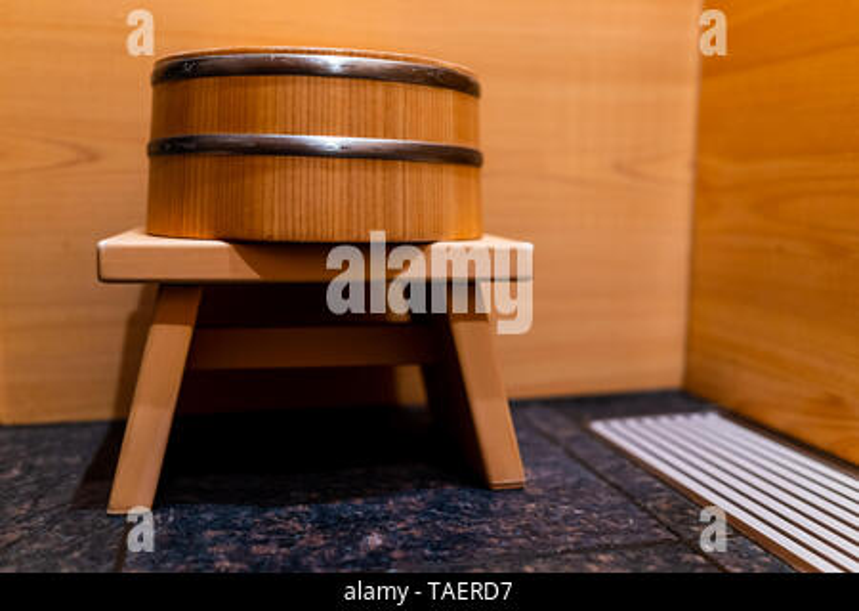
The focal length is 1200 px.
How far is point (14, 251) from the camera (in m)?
1.011
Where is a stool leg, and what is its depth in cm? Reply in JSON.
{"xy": [155, 398], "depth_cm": 83.8}
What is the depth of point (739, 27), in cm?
107.5
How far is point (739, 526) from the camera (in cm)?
83.3
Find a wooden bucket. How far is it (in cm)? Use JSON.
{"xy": [312, 147], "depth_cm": 79.4}
